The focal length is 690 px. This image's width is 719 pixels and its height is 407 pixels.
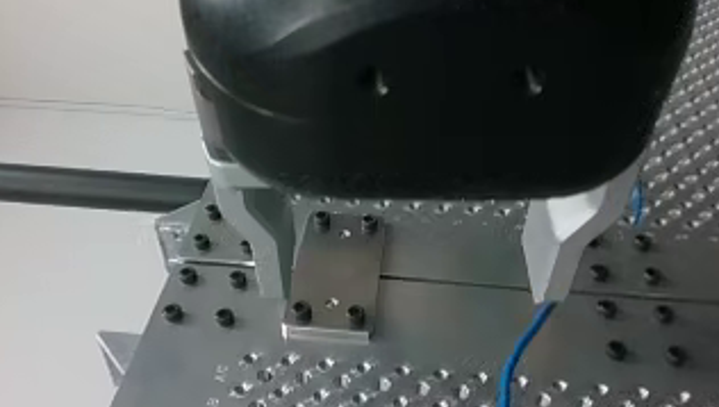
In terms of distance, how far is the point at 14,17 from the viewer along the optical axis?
1.655m

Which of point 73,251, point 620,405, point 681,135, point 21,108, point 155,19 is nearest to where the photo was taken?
point 620,405

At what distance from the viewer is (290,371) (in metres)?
0.352

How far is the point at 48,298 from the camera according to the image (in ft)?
4.440

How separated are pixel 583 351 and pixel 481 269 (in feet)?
0.257

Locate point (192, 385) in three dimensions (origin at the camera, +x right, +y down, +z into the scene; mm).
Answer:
(-85, 92, 346)

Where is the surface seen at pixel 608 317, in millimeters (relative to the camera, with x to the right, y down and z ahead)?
(139, 64, 383)

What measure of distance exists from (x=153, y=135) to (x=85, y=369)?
2.220 ft

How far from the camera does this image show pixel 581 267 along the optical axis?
41.4cm

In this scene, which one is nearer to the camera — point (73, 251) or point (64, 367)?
point (64, 367)

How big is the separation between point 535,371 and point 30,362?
1140 millimetres

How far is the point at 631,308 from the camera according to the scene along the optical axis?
0.389m

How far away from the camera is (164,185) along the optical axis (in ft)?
1.716

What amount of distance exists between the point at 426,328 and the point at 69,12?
152.8 cm

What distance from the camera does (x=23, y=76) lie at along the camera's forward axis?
1759 millimetres

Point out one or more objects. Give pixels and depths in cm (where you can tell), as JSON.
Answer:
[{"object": "cable", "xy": [506, 389]}, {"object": "small metal plate", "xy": [333, 278], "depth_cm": 40.0}]

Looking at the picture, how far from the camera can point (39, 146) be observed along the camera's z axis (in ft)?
5.509

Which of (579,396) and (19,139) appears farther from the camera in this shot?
(19,139)
